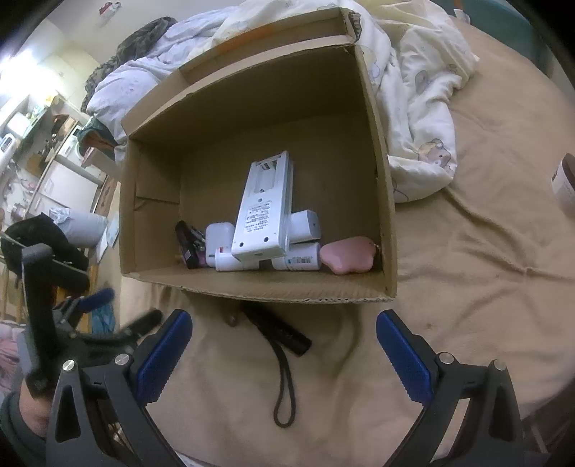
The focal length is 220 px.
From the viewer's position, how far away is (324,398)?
0.17 metres

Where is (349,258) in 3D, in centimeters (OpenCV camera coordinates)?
(5.5, 0.8, 18.6)

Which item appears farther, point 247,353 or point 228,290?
point 247,353

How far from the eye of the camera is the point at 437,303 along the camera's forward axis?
0.530 ft

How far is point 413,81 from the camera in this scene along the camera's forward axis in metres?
0.20

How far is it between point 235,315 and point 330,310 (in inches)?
4.10

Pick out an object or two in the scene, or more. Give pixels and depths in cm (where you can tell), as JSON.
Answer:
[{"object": "rumpled white duvet", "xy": [421, 108], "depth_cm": 19.5}, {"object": "black flashlight", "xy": [277, 328], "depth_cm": 20.6}, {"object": "open cardboard box", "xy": [380, 200]}, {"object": "white remote", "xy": [263, 211], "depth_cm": 18.1}, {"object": "white case", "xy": [219, 235], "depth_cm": 24.8}, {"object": "brown-and-white jar", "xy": [566, 183]}]

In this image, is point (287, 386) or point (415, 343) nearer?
point (415, 343)

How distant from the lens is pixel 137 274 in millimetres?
213

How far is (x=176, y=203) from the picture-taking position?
0.960 ft

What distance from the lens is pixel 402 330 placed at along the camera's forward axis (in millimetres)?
83

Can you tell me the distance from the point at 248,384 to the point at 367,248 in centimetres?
18.3

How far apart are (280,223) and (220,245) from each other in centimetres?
10.6

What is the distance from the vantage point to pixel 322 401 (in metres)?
0.17

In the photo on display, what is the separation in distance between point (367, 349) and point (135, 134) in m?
0.35

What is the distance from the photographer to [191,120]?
0.20 meters

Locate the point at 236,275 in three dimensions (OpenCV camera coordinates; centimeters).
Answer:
(-4.8, 2.6, 20.9)

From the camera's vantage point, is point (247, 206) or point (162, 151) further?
point (162, 151)
